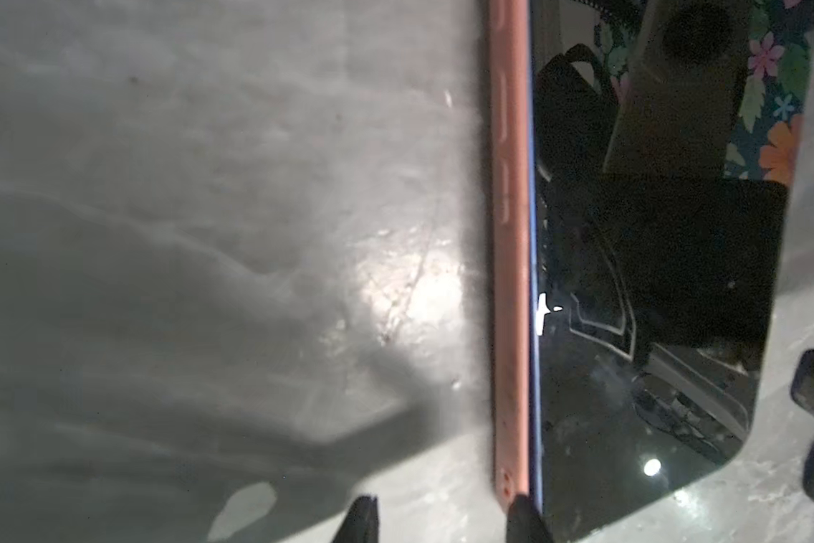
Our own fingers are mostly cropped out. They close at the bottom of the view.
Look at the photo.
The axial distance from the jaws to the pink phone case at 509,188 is 2 centimetres.
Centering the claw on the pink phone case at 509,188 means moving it 1 centimetre right and 6 centimetres up.
